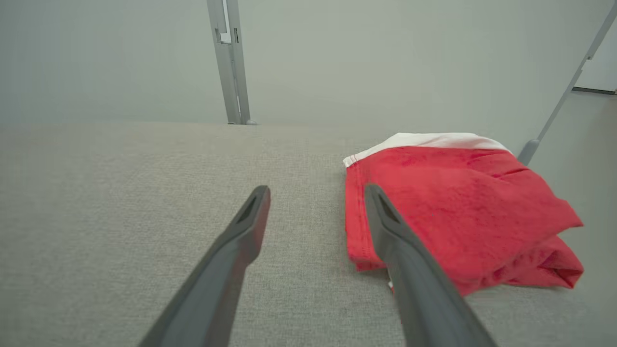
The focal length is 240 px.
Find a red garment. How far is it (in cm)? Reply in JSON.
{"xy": [480, 208], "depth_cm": 18.1}
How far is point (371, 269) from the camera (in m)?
0.196
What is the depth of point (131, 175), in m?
0.299
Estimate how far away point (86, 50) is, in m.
0.580
